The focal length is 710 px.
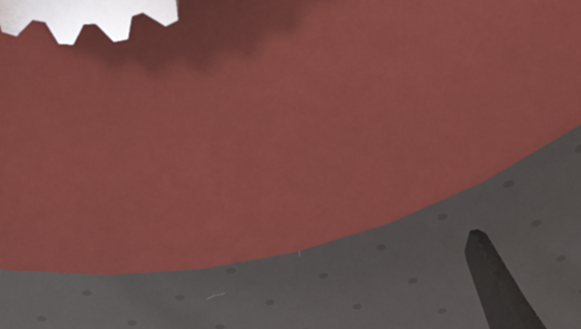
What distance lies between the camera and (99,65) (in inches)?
4.43

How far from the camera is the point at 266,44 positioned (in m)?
0.112

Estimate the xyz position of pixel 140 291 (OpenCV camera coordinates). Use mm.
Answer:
(-35, 30, 163)

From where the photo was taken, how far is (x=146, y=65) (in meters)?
0.113

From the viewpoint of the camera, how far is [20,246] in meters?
0.117

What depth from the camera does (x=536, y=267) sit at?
0.559 feet

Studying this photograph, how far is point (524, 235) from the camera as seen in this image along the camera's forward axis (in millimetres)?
162

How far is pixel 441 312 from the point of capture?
17.9 centimetres

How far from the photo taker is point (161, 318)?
17.1 centimetres

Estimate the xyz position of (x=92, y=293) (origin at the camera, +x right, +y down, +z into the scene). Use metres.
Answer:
(-0.046, 0.030, 0.162)

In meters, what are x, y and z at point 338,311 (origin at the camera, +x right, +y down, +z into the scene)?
(0.012, 0.036, 0.175)

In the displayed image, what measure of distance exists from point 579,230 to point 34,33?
4.84 inches

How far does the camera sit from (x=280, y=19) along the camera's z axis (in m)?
0.111
